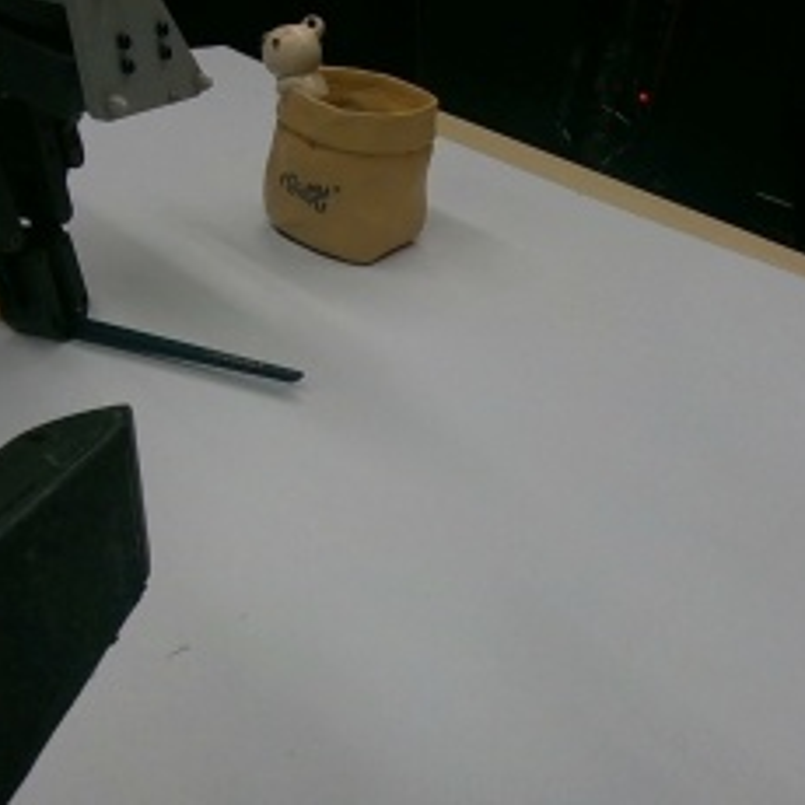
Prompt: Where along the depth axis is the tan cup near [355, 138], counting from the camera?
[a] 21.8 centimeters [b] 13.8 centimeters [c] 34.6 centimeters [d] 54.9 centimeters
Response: [c] 34.6 centimeters

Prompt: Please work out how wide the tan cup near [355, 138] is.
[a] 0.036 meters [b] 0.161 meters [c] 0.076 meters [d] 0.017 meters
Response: [c] 0.076 meters

